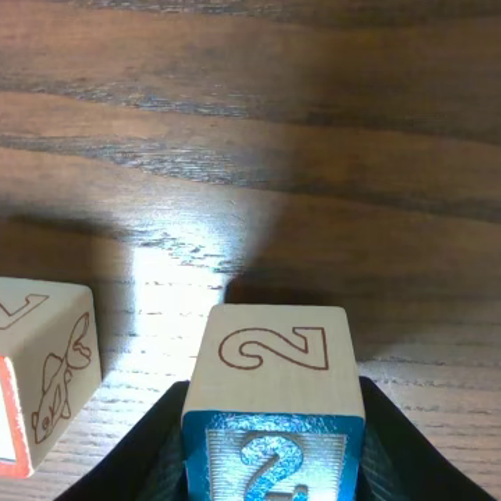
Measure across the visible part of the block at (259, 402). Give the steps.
Physical span: about 2.9 cm
Edge pixels: (185, 402), (362, 402)
Span in pixels = 362 - 185 = 177 px
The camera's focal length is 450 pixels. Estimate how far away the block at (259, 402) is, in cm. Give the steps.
Depth = focal length * physical span / span in pixels = 450 * 2.9 / 177 = 7.4 cm
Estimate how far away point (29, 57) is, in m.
0.092
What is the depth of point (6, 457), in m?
0.089
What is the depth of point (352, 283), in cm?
9.9
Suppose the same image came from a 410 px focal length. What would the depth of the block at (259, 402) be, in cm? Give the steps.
Depth = focal length * physical span / span in pixels = 410 * 2.9 / 177 = 6.7 cm
